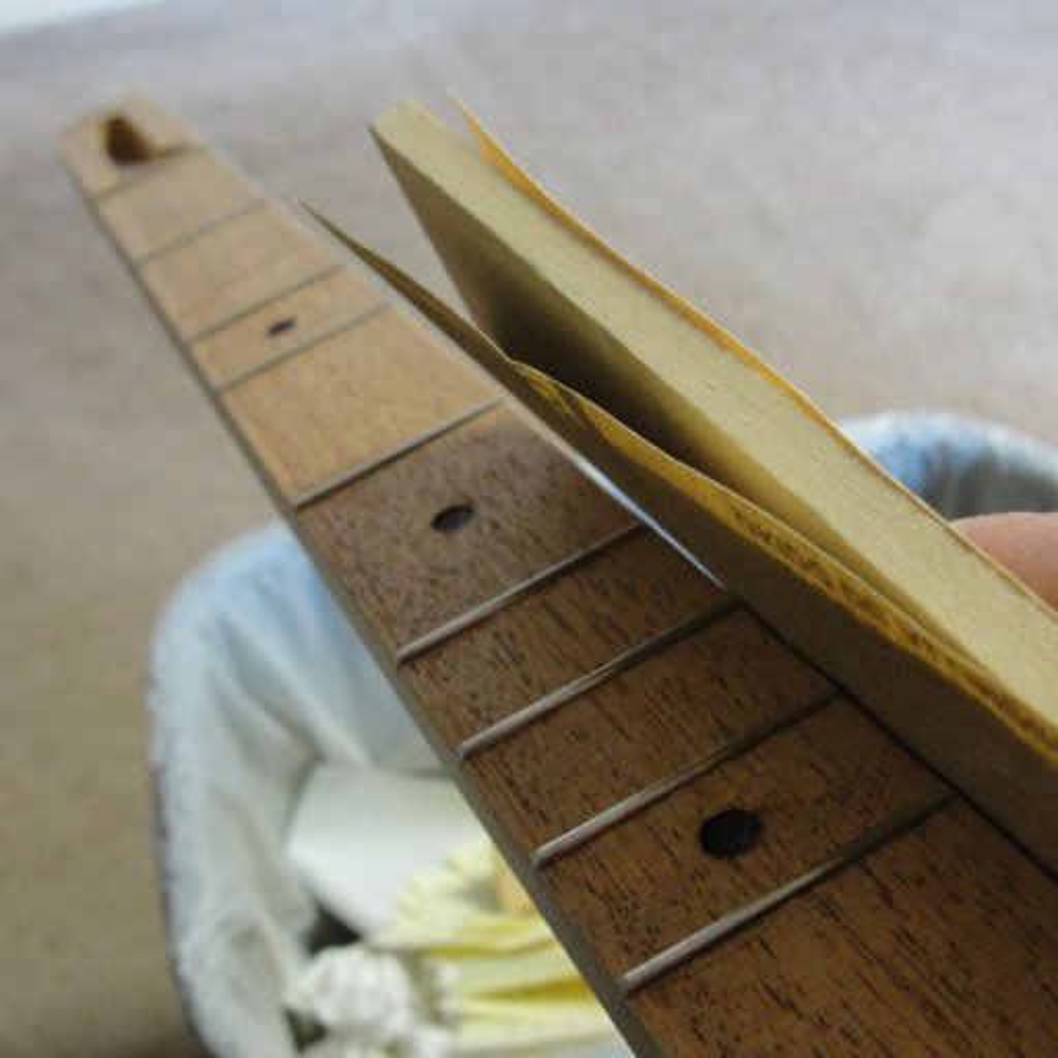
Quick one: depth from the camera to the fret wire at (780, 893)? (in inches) Depth: 8.5 inches.
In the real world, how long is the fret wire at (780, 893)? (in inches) It measures roughly 1.4 inches.
